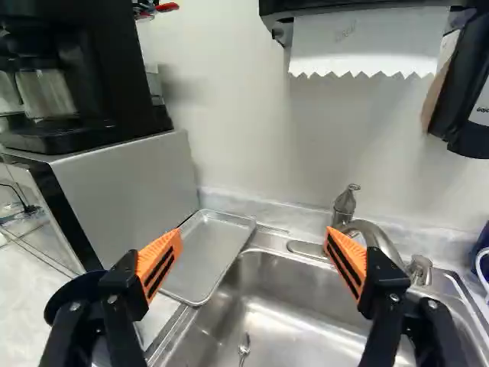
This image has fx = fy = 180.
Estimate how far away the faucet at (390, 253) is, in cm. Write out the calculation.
Actual size ~ 29.9 cm
Edge pixels: (337, 197), (421, 285)
Apparent size = sqrt((421 - 337)**2 + (285 - 197)**2) = 122 px
Depth = focal length * actual size / apparent size = 180 * 29.9 / 122 = 44.1 cm
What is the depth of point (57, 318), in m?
0.09
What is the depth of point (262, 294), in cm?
58.3
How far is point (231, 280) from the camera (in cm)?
50.2
